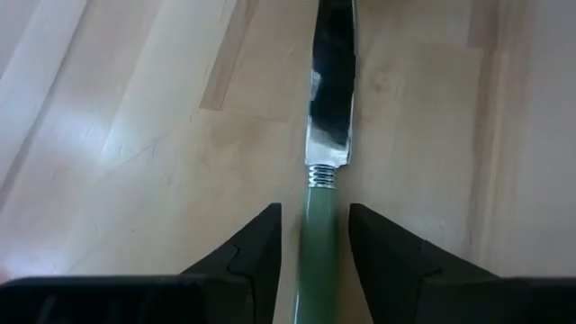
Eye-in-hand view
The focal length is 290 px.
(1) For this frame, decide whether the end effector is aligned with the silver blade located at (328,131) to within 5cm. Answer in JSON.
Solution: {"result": true}
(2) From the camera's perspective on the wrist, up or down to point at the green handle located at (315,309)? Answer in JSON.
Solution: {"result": "down"}
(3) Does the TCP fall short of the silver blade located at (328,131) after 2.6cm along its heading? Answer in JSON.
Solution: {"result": false}
